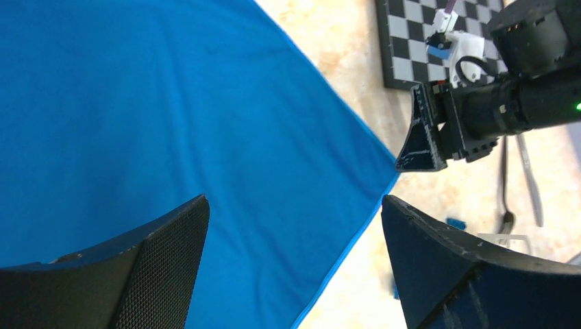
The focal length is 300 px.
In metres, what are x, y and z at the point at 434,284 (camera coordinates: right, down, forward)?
(0.044, 0.038, 0.092)

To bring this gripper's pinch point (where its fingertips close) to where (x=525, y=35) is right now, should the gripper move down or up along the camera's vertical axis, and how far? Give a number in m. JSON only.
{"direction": "up", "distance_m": 0.121}

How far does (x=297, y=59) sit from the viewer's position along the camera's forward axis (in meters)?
0.409

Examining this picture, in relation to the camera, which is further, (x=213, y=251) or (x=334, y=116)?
(x=334, y=116)

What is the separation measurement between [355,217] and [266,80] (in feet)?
0.717

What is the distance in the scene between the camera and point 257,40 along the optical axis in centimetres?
39.1

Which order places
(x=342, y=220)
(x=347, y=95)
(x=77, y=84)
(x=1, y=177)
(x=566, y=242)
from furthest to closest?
(x=566, y=242) → (x=347, y=95) → (x=342, y=220) → (x=77, y=84) → (x=1, y=177)

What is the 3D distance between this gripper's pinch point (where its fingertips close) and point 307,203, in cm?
23.3

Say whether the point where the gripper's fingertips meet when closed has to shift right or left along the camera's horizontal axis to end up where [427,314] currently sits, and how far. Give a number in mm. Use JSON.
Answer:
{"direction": "right", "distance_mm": 44}

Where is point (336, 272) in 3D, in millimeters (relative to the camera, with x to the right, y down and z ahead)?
(53, 139, 380)

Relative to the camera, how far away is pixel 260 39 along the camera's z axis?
1.290 ft

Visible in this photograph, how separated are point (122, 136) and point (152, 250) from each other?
0.270 meters

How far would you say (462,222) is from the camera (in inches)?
18.23

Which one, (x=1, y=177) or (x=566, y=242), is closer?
(x=1, y=177)

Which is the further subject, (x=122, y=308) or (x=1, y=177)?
(x=1, y=177)

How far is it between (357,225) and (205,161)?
216 millimetres

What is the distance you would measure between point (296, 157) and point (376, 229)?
15.3 centimetres

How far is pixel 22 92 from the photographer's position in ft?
0.938

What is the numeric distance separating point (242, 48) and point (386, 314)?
40.2 cm

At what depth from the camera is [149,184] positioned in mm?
315

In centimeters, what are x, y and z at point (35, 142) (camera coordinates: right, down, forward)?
(-25.2, -2.1, 28.4)

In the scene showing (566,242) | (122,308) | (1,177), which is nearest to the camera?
(122,308)

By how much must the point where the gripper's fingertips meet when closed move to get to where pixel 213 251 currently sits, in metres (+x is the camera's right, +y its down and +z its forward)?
(-0.091, 0.077, 0.179)

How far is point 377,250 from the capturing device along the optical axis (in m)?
0.409

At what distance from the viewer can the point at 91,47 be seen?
0.315m

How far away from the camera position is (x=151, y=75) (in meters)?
0.334

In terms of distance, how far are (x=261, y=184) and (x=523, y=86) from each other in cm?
28.6
